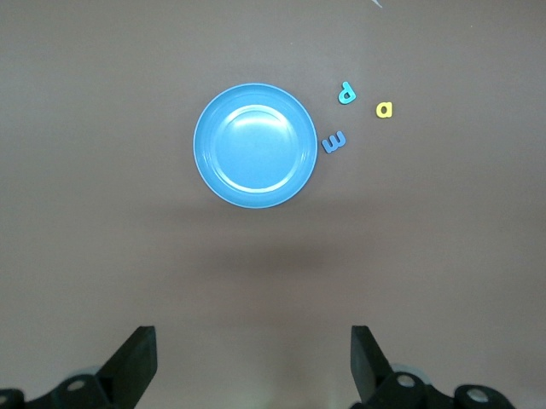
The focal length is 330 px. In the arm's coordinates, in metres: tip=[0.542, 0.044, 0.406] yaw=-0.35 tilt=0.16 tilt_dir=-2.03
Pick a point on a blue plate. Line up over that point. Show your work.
Blue plate: pixel (254, 138)
Where the gripper would land: (273, 186)
Offset right in the image: about -0.030 m
Offset up in the image: about 0.080 m
Image right, in the arm's axes = (cos(yaw), sin(yaw)) = (cos(-0.35), sin(-0.35)) = (0.939, -0.343)
Image up, in the arm's axes = (-sin(yaw), cos(yaw)) = (0.343, 0.939)
Move = offset right * image right + offset up * image up = -0.030 * (0.939, -0.343) + 0.080 * (0.343, 0.939) = (-0.001, 0.085) m
New position = tip + move = (0.542, 0.044) + (-0.001, 0.085) = (0.541, 0.129) m
Distance to move = sqrt((-0.001)^2 + 0.085^2) = 0.085 m
Lined up before moving (within 0.02 m)? 0.085 >= 0.02, so no
